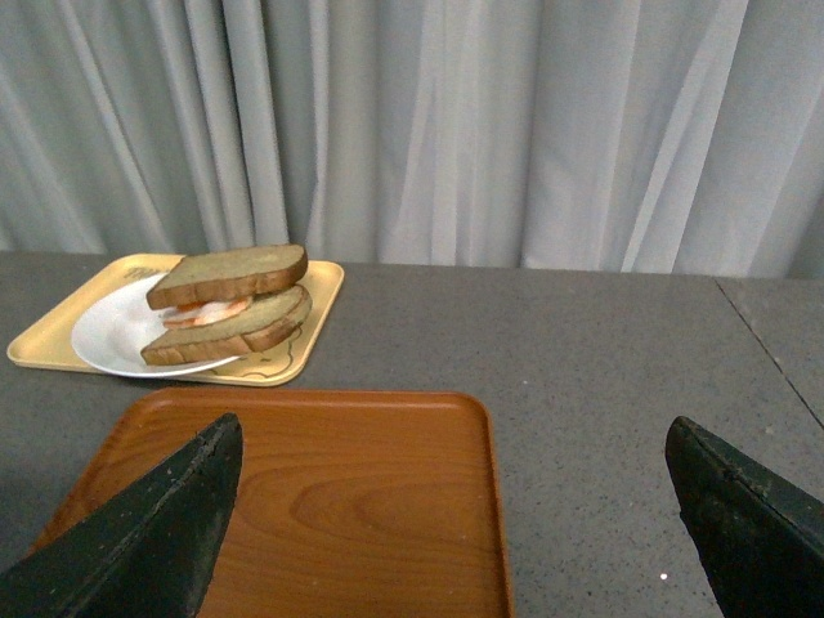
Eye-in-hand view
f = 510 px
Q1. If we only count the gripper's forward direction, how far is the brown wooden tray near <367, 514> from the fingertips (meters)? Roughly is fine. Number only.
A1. 0.16

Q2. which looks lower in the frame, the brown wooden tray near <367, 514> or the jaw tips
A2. the brown wooden tray near <367, 514>

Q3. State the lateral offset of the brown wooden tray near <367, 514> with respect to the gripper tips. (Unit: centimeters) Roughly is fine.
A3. 4 to the left

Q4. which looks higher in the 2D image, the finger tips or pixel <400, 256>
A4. pixel <400, 256>

